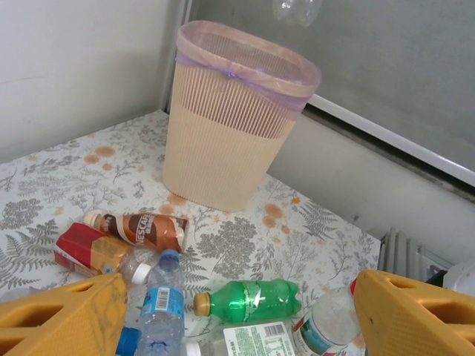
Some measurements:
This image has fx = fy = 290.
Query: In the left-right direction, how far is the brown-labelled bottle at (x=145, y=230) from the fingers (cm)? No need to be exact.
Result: Left 14 cm.
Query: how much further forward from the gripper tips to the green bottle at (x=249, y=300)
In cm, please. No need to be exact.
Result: 22 cm.
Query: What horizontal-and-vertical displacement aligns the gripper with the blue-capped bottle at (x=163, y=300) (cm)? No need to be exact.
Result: Left 9 cm, then down 21 cm.
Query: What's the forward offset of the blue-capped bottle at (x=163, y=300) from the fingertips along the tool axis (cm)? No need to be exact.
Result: 18 cm.
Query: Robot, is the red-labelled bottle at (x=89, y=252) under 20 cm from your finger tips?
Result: No.
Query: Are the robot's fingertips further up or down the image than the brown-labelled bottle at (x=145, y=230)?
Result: Down.
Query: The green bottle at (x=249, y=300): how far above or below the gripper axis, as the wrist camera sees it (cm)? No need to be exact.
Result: Down 26 cm.
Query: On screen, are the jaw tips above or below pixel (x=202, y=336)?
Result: Above.
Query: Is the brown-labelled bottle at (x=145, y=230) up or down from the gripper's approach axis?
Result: Down.
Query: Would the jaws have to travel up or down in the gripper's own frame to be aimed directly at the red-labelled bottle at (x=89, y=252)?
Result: Down.
